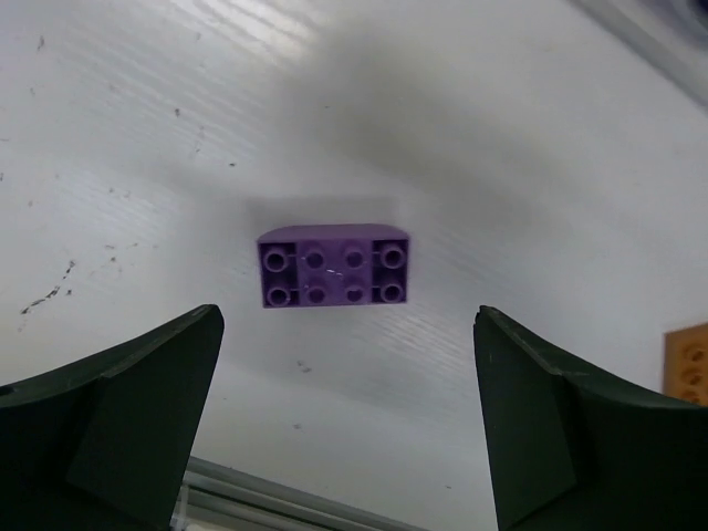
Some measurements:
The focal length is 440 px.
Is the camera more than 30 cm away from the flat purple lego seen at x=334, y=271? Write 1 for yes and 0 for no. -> 0
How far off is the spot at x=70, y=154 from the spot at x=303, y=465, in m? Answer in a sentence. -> The distance from the spot at x=303, y=465 to the spot at x=70, y=154 is 0.198 m.
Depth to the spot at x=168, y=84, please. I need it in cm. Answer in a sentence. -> Looking through the camera, the spot at x=168, y=84 is about 16.9 cm away.
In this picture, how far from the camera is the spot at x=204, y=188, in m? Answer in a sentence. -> The camera is separated from the spot at x=204, y=188 by 0.185 m.
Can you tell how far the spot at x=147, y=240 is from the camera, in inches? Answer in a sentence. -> The z-distance from the camera to the spot at x=147, y=240 is 7.6 in.
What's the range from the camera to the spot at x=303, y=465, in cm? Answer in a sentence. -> The spot at x=303, y=465 lies at roughly 25.2 cm from the camera.
